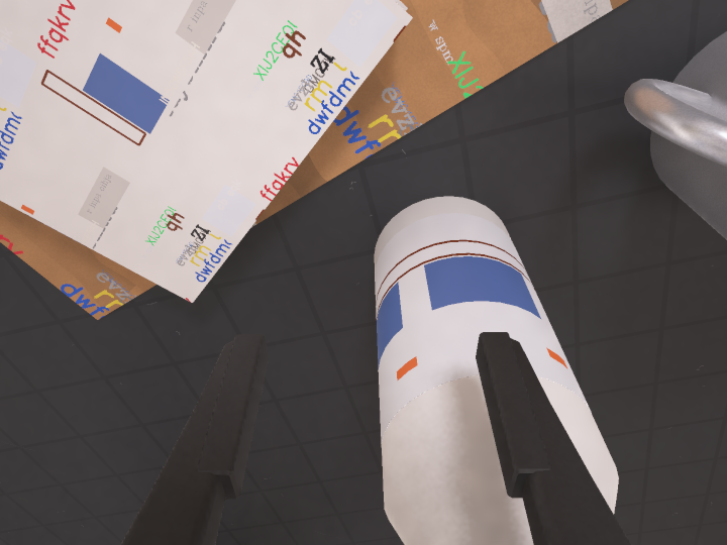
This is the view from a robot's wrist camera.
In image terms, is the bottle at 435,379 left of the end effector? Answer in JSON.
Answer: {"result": false}
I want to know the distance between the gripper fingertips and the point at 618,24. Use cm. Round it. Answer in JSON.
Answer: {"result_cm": 15}
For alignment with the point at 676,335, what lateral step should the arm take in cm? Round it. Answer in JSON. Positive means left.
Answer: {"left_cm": -16}
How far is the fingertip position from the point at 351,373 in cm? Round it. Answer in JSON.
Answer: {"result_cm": 18}
